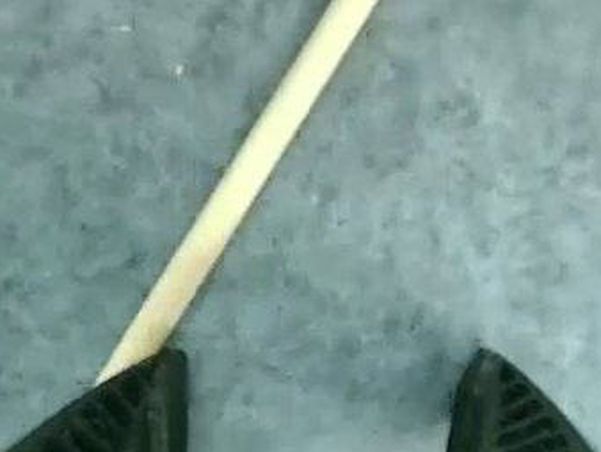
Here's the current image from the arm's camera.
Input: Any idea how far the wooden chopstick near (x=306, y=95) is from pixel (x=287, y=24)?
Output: Around 1.1 centimetres.
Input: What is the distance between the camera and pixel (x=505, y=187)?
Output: Around 12.3 centimetres.
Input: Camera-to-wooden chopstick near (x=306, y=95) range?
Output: I'd estimate 11.8 centimetres.
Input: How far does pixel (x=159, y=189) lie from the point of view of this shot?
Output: 11.8 centimetres, roughly.
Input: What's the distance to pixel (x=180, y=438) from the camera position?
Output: I'd say 11.4 centimetres.
